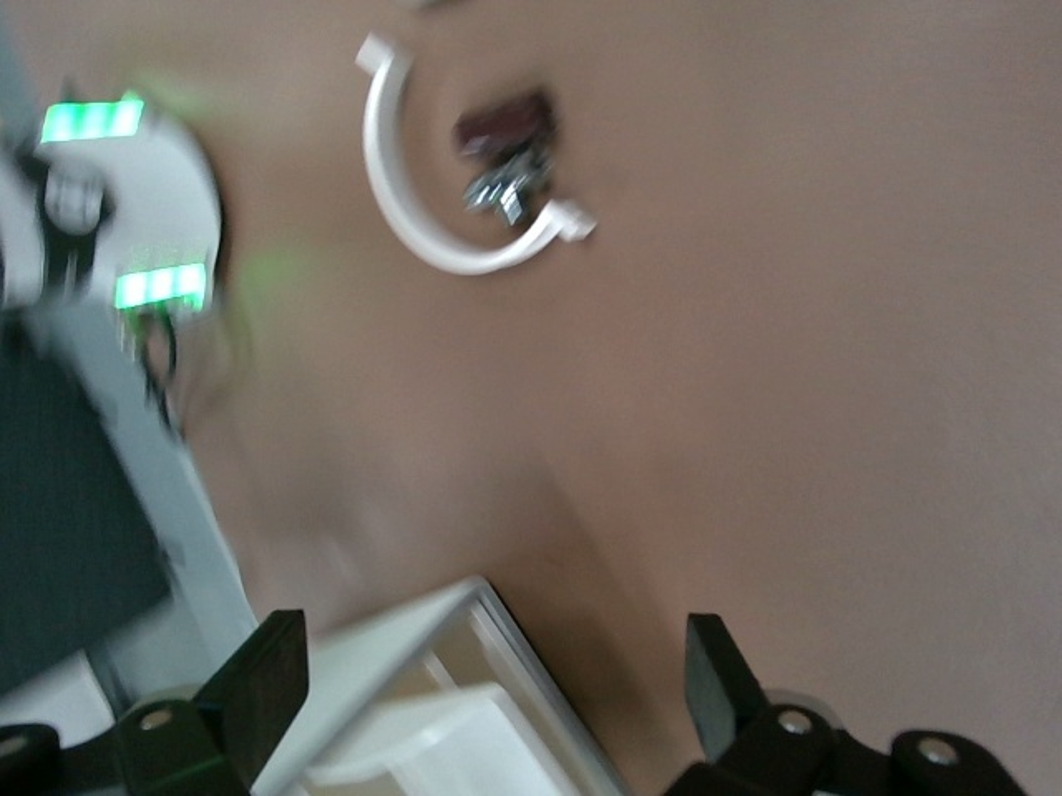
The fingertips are 273 millimetres off the table.
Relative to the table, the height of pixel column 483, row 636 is 26 millimetres.
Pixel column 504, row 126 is 22 millimetres above the table.
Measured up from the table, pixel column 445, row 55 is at 0 millimetres.
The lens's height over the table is 375 millimetres.
